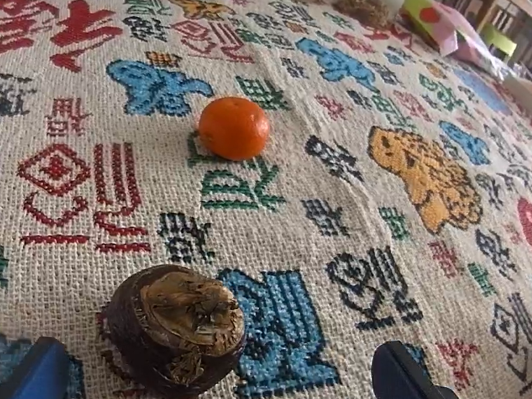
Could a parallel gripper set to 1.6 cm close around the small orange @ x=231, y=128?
No
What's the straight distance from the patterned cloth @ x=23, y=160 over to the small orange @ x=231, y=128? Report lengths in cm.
Close to 9.4 cm.
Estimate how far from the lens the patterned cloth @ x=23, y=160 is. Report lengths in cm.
I'd estimate 16.0 cm.
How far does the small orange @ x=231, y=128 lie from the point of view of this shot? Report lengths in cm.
Estimated at 17.9 cm.
